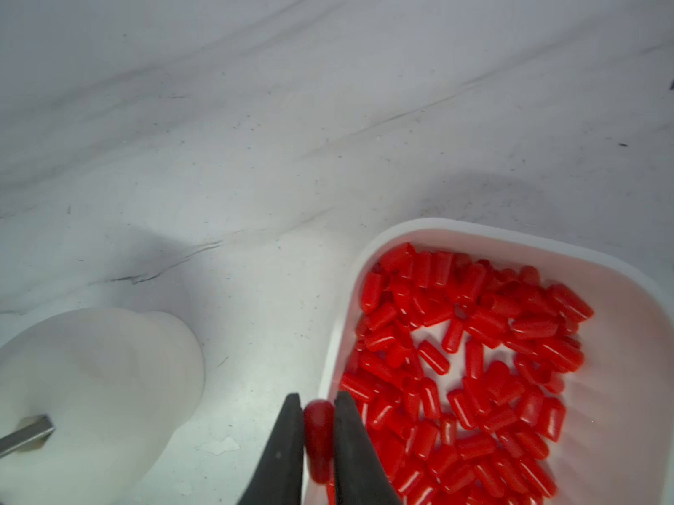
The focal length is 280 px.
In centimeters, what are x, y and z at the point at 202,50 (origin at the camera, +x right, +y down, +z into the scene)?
(-12.9, -18.0, 25.6)

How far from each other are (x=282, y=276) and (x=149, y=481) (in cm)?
20.4

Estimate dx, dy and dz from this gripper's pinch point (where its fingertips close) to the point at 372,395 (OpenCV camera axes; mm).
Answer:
(30, 43, 103)

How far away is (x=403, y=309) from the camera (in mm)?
207

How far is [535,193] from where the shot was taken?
0.22 meters

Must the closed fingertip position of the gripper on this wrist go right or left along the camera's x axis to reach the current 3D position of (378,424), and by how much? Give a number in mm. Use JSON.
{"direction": "right", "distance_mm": 34}

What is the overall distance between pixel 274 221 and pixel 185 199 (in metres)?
0.09

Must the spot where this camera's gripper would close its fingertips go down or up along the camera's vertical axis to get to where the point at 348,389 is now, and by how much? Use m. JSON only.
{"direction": "down", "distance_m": 0.040}

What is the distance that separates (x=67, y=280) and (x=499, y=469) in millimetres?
392

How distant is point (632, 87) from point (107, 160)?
1.442 feet

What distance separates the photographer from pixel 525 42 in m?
0.22

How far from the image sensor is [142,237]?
25.2cm

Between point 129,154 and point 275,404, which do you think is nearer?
point 275,404

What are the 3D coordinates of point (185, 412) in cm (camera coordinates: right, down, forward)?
(-12.0, 11.8, 21.7)

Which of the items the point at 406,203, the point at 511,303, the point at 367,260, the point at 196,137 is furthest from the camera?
the point at 196,137

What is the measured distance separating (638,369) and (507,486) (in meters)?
0.10

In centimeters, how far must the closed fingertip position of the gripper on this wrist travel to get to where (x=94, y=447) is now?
13.8

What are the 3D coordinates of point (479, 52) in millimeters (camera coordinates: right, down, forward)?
(110, -146, 228)

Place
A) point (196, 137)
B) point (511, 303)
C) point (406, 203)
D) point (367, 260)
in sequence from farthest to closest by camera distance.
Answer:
point (196, 137) > point (406, 203) > point (511, 303) > point (367, 260)

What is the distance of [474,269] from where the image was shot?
0.19 metres

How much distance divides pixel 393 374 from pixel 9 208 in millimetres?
414

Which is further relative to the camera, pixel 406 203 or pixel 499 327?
pixel 406 203

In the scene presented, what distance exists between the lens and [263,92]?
9.72 inches

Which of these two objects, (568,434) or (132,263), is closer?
(568,434)

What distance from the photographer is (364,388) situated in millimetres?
199

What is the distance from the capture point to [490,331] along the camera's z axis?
197 mm

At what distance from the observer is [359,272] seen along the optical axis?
6.40 inches
